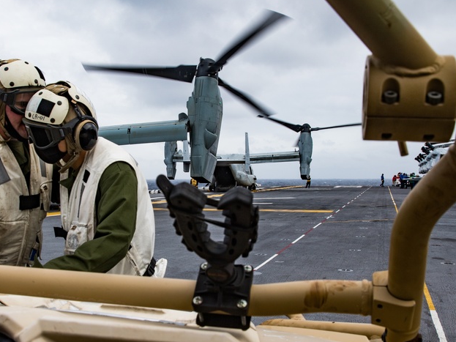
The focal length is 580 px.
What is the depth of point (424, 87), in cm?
100.7
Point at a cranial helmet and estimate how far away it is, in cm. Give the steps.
Position in the image: (61, 123)
Edges: (55, 83), (66, 168)
Span in the image = sqrt((66 - 55)^2 + (168 - 83)^2) = 86 px
True span: about 28.4 cm
Distance from the camera = focal length * true span / span in the image = 580 * 28.4 / 86 = 191.5 cm
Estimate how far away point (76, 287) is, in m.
1.34
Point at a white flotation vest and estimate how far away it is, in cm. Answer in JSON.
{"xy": [4, 198], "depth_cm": 209.5}
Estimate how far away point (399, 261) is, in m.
1.20
